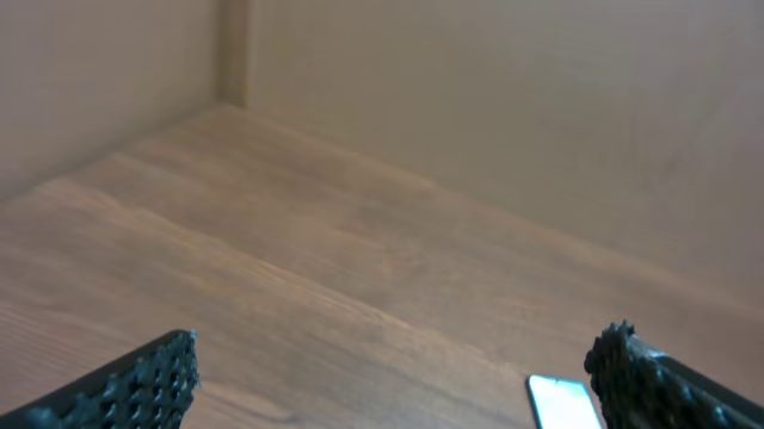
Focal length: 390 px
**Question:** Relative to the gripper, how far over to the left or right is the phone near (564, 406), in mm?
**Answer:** right: 207 millimetres

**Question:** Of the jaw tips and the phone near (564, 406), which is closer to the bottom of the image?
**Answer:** the phone near (564, 406)

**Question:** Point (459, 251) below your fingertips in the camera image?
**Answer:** no

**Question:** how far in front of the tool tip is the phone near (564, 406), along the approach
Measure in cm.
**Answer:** approx. 22.9 centimetres

